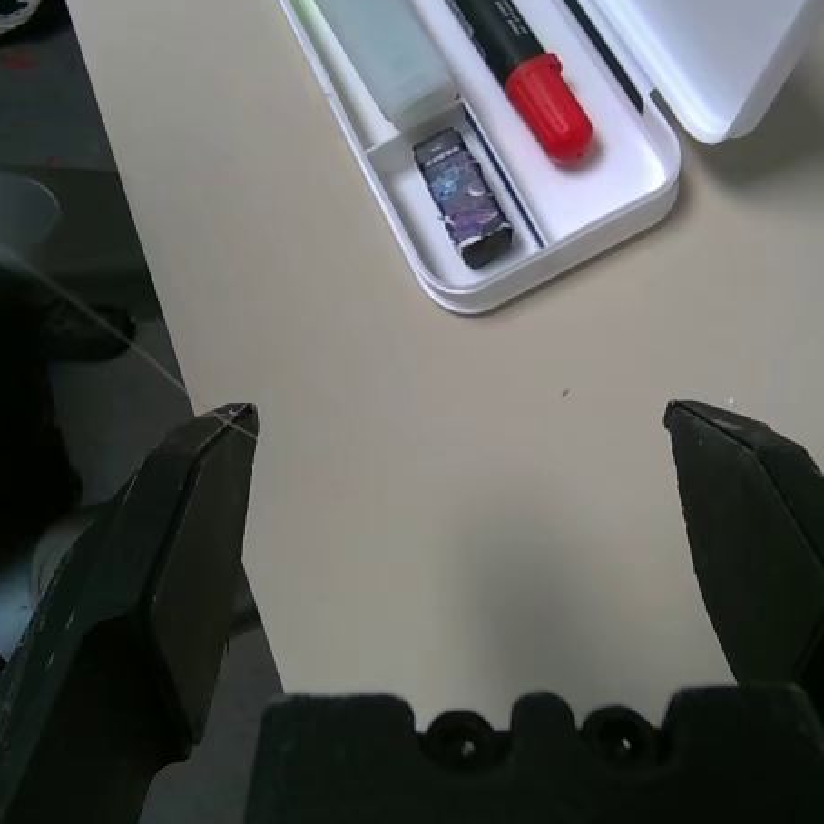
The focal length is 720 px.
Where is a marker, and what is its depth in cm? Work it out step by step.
Position in the image: (529, 71)
Edges: (488, 62), (532, 34)
Size in the image = sqrt((532 - 488)**2 + (62 - 34)**2) = 52 px
Physical size ~ 1.6 cm
Distance = focal length * physical size / size in the image = 720 * 1.6 / 52 = 22.2 cm
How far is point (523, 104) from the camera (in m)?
0.225
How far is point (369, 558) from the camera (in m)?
0.212
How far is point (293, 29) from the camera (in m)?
0.270
